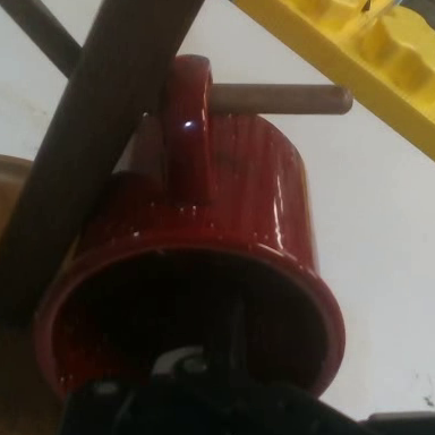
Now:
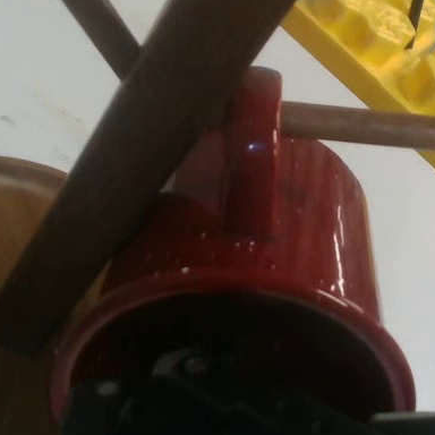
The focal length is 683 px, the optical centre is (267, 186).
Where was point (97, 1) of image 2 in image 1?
[38, 13]
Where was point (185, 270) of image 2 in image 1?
[136, 234]
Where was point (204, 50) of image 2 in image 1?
[133, 48]
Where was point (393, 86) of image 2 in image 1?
[352, 50]
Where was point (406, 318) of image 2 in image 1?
[366, 267]
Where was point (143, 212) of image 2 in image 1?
[101, 191]
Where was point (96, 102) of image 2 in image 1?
[59, 94]
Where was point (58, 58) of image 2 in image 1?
[19, 56]
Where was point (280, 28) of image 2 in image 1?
[232, 6]
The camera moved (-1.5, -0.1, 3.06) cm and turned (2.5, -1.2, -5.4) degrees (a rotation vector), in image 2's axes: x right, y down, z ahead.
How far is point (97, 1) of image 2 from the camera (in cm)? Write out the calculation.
Match in image 1: (38, 13)
Lens distortion: small
With the camera's turn undone = (38, 13) rotated by (-2.5, 1.2, 5.4) degrees = (72, 26)
Parallax in x = 72 - 97 = -25 px
Pixels from centre = 72 - 267 = -195 px
Depth = (focal length · move right - pixels from centre · move ahead) / parallax = (683 · (-1.5) - (-195) · 3.06) / (-25) = (-1024.5 - (-596.7)) / (-25) = -427.8 / (-25) = 17.1 cm
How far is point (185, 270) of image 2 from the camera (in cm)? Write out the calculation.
Match in image 1: (136, 234)
Lens distortion: small
With the camera's turn undone = (136, 234) rotated by (-2.5, 1.2, 5.4) degrees = (145, 252)
Parallax in x = 145 - 185 = -40 px
Pixels from centre = 145 - 267 = -122 px
Depth = (focal length · move right - pixels from centre · move ahead) / parallax = (683 · (-1.5) - (-122) · 3.06) / (-40) = (-1024.5 - (-373.32)) / (-40) = -651.18 / (-40) = 16.3 cm
